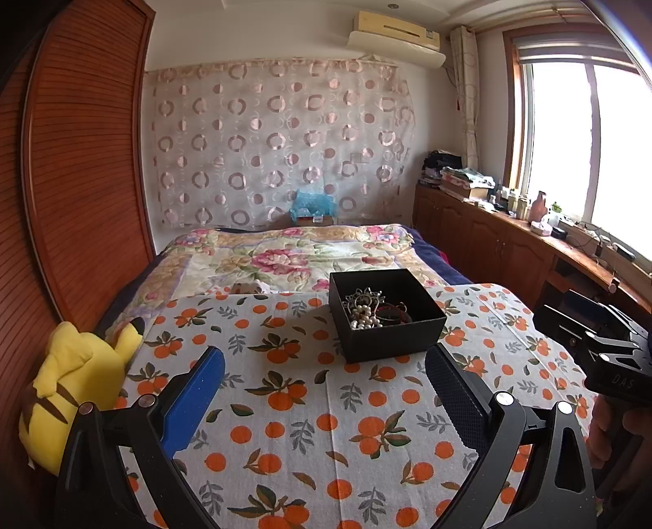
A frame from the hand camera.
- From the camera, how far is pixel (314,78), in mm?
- 1566 mm
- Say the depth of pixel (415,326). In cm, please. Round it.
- 28 cm
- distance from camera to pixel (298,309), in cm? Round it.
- 38 cm
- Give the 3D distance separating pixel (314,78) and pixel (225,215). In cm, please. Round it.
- 140 cm
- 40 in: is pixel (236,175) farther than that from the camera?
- yep
